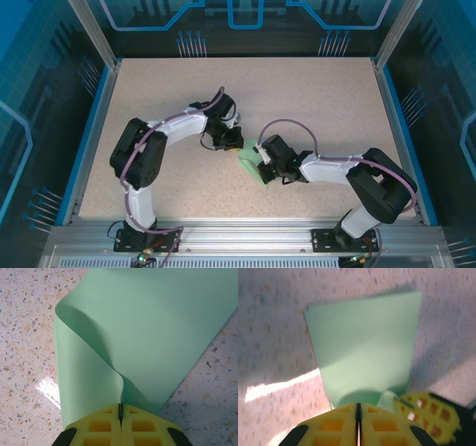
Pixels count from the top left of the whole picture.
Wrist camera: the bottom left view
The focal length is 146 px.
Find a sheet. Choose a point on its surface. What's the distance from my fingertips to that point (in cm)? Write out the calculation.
Where the fingertips would meet: pixel (121, 412), depth: about 9.3 cm
Sheet: pixel (156, 331), depth: about 9.6 cm
Ahead = object depth - fingertip depth = 9.6 - 9.3 = 0.3 cm
Right of the fingertips: about 2.3 cm
Down from the fingertips: about -5.3 cm
Straight-line distance = sqrt(ahead^2 + right^2 + down^2) = sqrt(0.3^2 + 2.3^2 + (-5.3)^2) = 5.8 cm
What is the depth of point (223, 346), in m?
0.090
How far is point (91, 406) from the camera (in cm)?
9.7
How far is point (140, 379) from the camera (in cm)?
9.5
